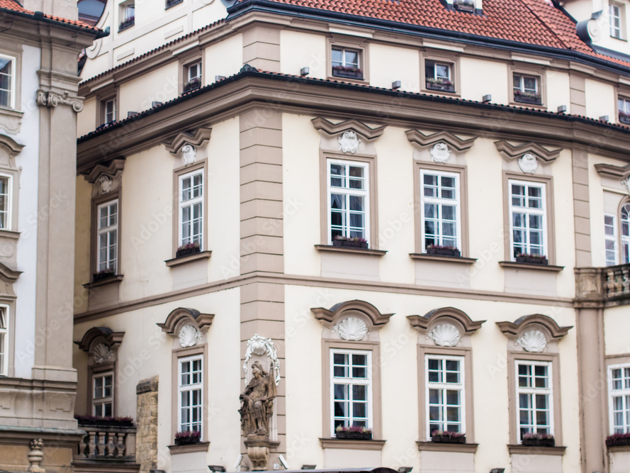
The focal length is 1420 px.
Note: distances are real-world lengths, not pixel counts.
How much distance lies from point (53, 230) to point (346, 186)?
6739mm

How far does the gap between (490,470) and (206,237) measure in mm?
8511

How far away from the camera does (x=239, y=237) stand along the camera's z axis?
104ft

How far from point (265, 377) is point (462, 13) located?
11440mm

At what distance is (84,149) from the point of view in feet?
122

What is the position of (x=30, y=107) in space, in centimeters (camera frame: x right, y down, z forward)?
(-648, -293, 3234)

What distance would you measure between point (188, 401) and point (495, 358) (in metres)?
7.26

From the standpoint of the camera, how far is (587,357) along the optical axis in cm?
3445

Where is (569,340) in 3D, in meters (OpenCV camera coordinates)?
(6.20, 2.54, 34.54)

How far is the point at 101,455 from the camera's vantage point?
107ft

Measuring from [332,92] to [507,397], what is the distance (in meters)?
8.25

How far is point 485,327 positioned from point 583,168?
5.21 metres

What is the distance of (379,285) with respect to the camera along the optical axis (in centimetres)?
3243

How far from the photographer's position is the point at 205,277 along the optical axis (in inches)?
1284

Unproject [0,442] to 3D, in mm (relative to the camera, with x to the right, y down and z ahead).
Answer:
(-6699, 4376, 30291)

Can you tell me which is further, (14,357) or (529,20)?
(529,20)

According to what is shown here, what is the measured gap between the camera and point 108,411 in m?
35.2

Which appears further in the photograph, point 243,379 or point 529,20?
point 529,20

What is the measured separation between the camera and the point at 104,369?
35451mm

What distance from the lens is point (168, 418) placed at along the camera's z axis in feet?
108
